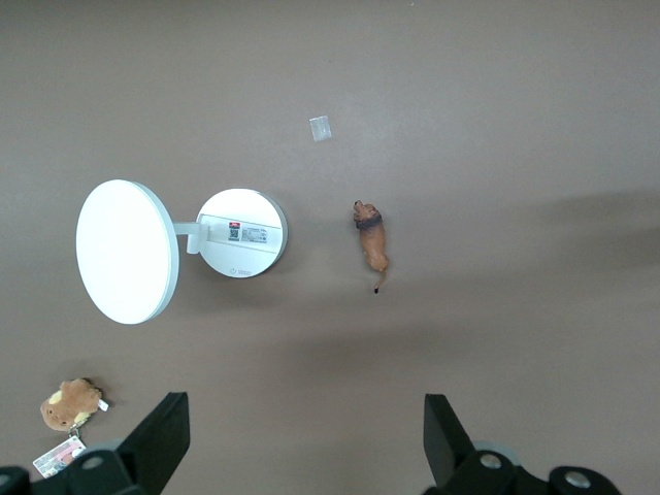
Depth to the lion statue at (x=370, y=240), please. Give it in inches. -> Around 19.7 in
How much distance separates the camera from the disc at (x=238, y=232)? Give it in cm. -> Around 52.8 cm
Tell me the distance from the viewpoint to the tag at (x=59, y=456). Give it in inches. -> Around 24.1 in
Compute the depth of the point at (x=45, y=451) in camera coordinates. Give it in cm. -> Around 62.3 cm
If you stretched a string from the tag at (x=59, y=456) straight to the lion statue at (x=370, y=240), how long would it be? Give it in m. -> Around 0.583 m
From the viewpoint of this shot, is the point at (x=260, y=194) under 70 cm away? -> Yes
